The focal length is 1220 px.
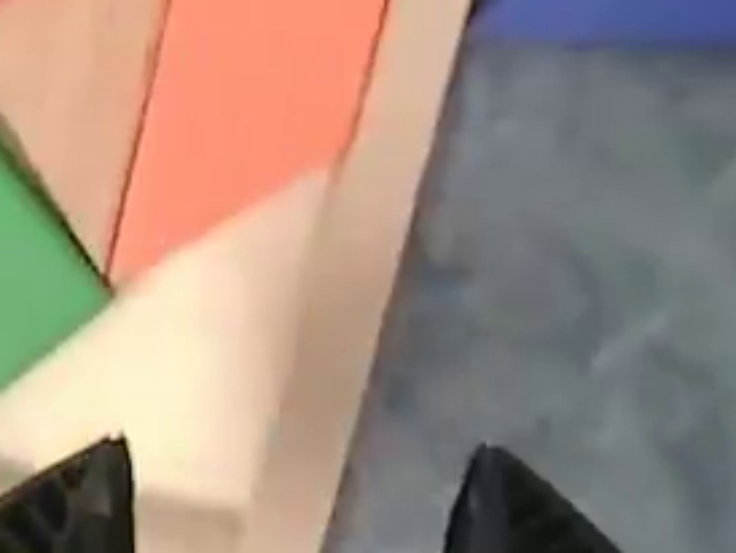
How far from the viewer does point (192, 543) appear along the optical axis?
0.157m

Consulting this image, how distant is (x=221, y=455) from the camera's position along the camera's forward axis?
15.6 centimetres

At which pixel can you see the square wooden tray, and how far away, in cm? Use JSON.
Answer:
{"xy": [417, 17], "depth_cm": 15.2}

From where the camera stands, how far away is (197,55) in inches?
5.89

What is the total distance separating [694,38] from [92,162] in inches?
2.99

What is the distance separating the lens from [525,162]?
164 mm

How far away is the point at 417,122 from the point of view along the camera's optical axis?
0.511ft

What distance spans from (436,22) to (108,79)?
0.041 metres

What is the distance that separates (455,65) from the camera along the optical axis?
160mm

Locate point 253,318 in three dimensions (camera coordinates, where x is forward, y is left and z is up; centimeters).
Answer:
(15.5, 1.4, -0.5)

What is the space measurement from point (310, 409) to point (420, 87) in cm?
4.3

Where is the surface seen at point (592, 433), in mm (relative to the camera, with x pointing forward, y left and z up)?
(171, -30, -21)

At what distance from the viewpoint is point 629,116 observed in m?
0.165

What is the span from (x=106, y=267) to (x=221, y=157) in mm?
20

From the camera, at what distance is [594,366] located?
16.9 centimetres
